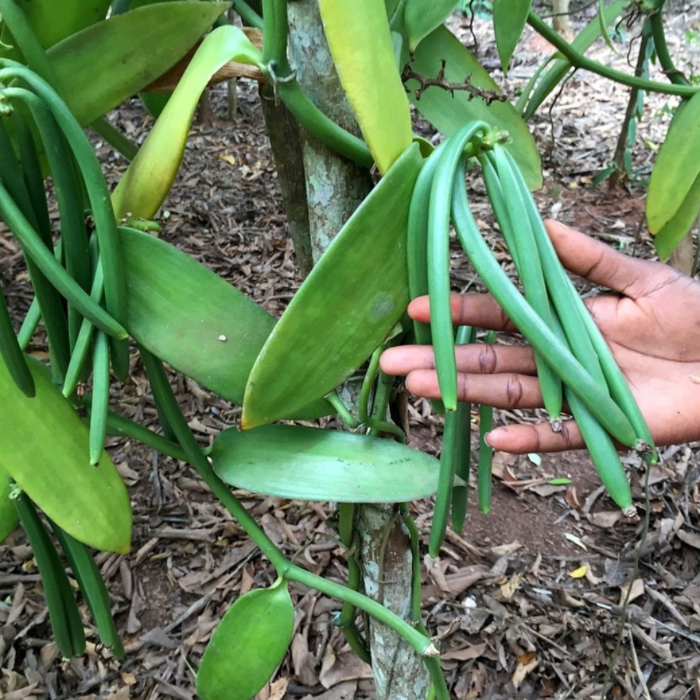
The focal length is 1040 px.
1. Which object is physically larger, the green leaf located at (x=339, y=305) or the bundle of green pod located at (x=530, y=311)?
the bundle of green pod
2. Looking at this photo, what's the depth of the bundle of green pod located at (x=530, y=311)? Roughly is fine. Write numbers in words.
four hundred seventy-nine millimetres
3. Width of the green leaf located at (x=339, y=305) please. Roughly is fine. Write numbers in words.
forty-five millimetres
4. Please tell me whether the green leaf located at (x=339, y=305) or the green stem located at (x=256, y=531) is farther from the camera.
the green stem
